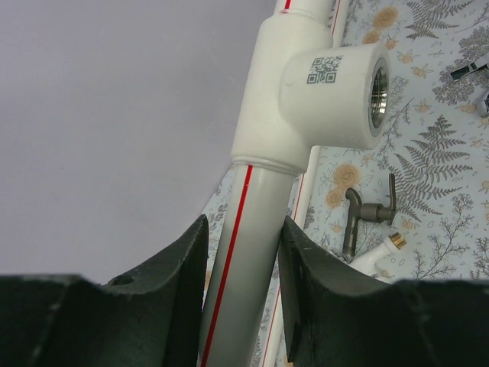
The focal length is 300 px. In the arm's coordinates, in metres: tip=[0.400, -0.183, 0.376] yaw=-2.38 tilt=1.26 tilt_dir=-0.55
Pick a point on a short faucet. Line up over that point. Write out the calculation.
Short faucet: pixel (369, 212)
Spot straight below the gripper: (408, 258)
Offset right in the picture ~ -0.037 m
Offset up in the picture ~ 0.067 m
Picture right, in the arm's axes = (cos(yaw), sin(yaw)) = (cos(-2.38), sin(-2.38)) = (-0.724, -0.690)
Picture up, in the arm's axes = (-sin(yaw), cos(yaw)) = (0.690, -0.724)
Move = offset right * picture right + offset up * picture up = -0.037 * (-0.724, -0.690) + 0.067 * (0.690, -0.724) = (0.073, -0.023) m
Goal = tip + move = (0.400, -0.183) + (0.073, -0.023) = (0.473, -0.206) m
Distance to move = sqrt(0.073**2 + (-0.023)**2) = 0.077 m
Lined up before the move (within 0.02 m)? 0.077 >= 0.02, so no
